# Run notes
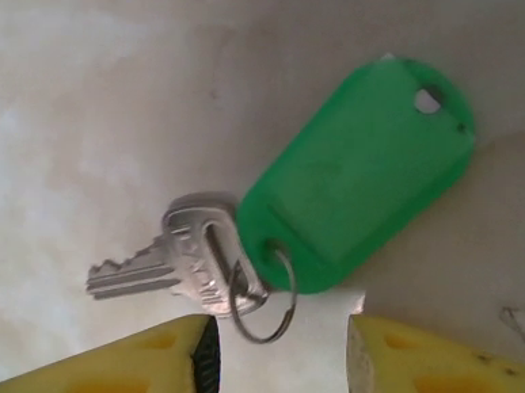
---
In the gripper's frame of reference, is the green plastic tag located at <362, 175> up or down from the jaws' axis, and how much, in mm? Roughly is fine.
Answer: up 32
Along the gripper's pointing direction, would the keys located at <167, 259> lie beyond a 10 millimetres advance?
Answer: Yes
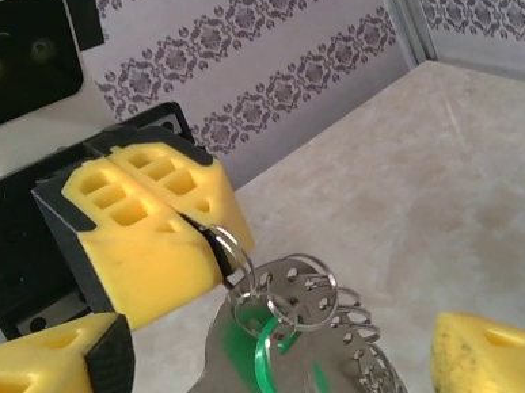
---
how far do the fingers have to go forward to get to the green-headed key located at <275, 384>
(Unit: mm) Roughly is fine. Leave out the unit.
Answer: 27
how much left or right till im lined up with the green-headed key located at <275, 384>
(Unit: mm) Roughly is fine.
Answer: left 1
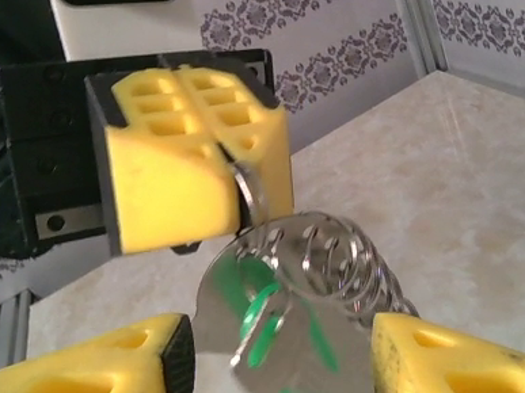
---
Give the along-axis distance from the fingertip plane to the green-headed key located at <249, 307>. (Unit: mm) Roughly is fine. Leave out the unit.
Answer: 27
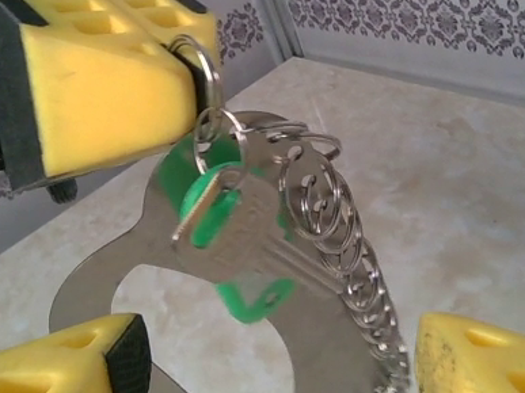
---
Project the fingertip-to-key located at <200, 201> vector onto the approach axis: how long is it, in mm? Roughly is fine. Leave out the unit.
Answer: 28
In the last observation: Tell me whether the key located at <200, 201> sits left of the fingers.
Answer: Yes
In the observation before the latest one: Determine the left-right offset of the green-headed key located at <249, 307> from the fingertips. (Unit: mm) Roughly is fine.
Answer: left 7
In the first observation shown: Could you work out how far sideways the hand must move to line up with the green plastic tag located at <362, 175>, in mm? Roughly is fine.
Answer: right 12
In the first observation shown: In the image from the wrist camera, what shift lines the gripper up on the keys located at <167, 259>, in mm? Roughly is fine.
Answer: left 24 / up 0
